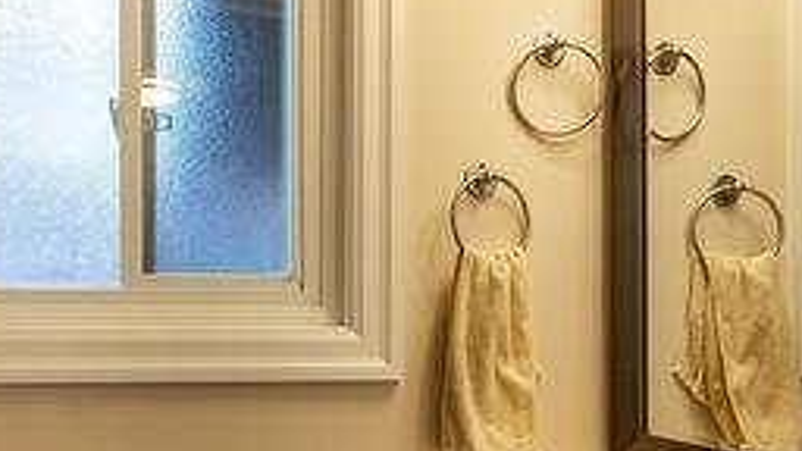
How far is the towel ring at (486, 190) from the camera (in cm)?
139.7
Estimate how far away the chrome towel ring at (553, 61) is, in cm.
142.0
